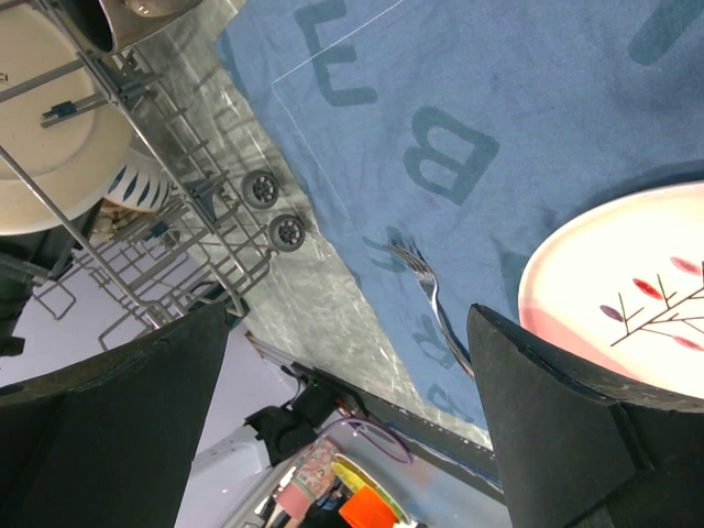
point [350, 285] distance from viewpoint - 0.43 meters
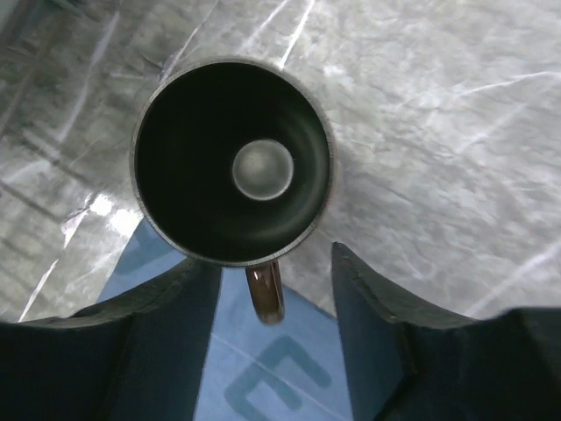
point [150, 166] distance from viewpoint - 0.12 meters
